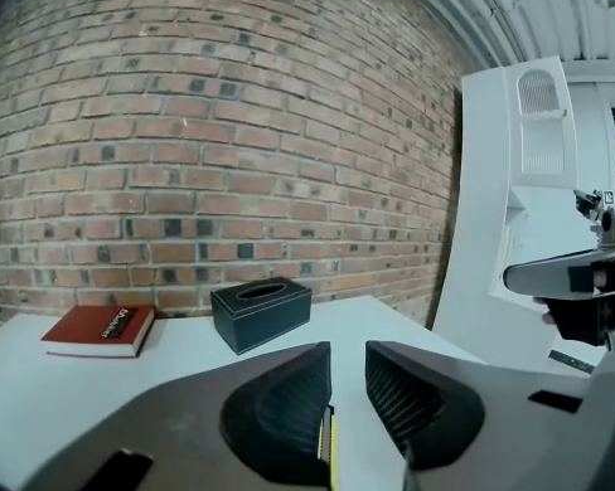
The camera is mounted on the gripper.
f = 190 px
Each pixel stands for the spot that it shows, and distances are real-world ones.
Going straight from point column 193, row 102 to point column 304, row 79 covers 30.0 cm.
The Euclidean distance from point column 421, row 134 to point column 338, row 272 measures 68.6 cm.
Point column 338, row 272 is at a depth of 61.6 cm.
